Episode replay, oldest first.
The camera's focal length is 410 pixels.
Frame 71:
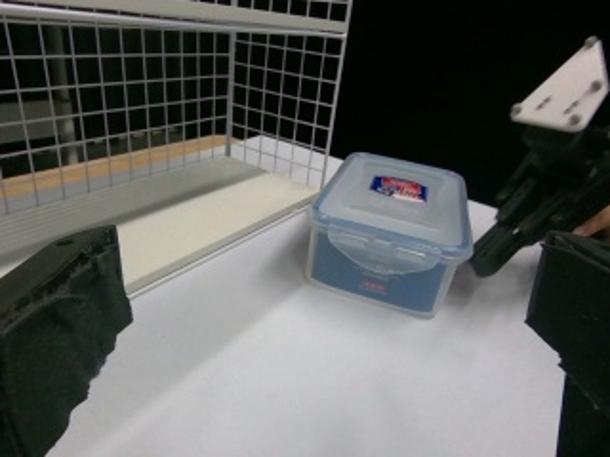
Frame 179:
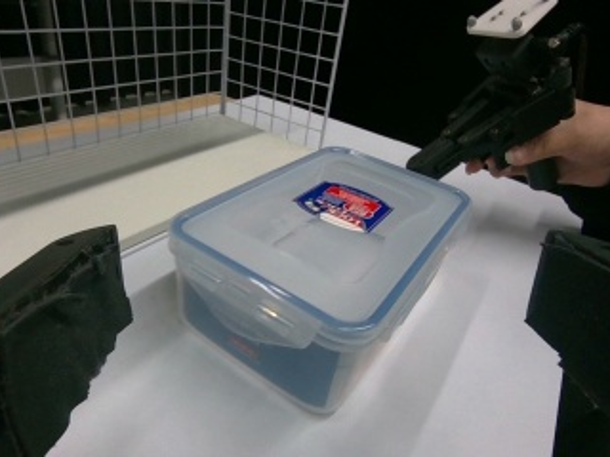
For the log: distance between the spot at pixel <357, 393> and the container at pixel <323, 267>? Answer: They're about 7.4 cm apart.
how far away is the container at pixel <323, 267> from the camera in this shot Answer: Roughly 20.4 cm from the viewpoint.
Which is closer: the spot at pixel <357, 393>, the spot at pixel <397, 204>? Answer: The closer one is the spot at pixel <357, 393>.
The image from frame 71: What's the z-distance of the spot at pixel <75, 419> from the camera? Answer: The depth is 20.8 cm.
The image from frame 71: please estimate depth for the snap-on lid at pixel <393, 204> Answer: The snap-on lid at pixel <393, 204> sits about 34.9 cm away.
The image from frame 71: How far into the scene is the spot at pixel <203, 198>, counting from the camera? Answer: I'd estimate 43.5 cm.
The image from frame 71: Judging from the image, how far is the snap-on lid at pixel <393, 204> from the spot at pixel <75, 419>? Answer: Around 26.7 cm, point to point.
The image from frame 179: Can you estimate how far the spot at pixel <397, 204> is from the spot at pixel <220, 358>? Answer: ~14.7 cm
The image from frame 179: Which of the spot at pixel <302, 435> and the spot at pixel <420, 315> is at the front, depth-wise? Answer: The closer one is the spot at pixel <302, 435>.
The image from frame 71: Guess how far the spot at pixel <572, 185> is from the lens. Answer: Roughly 31.6 cm.
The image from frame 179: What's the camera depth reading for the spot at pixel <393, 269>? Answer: Roughly 21.2 cm from the viewpoint.
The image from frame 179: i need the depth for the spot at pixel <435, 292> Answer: Maybe 31.1 cm.
